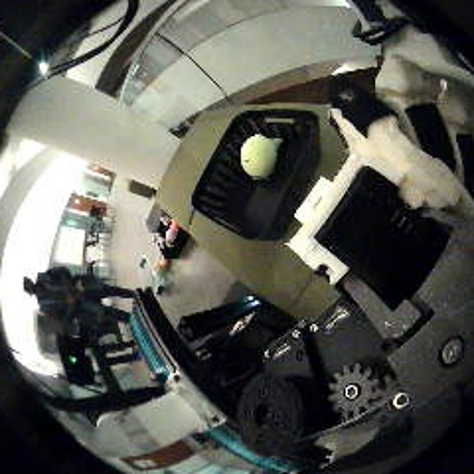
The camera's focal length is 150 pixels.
The physical width of the pale green round plush comes out to 4.0 in.
Between the black slatted container at x=255, y=208 and the pale green round plush, the one lying at greater depth is the black slatted container.
The straight-line distance between the pale green round plush at x=259, y=151 and the black slatted container at x=255, y=208 is 7.3 in.
